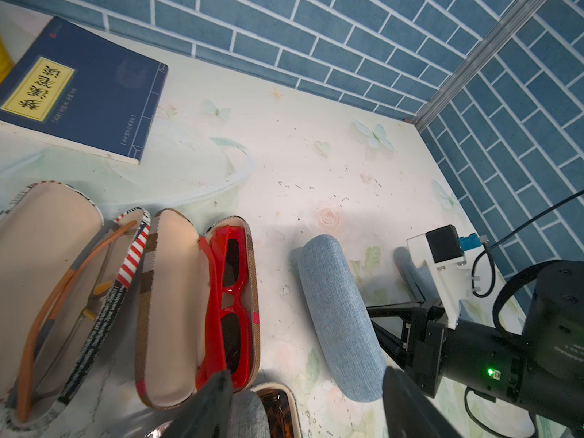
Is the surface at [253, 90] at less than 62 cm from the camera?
Yes.
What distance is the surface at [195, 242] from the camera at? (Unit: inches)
About 10.5 in from the camera.
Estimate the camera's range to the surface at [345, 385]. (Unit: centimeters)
Roughly 22.6 cm.
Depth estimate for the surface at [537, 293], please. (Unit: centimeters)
About 15.7 cm.
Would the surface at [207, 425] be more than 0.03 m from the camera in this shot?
Yes.
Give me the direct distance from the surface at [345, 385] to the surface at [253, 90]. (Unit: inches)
Somewhere around 18.2 in.
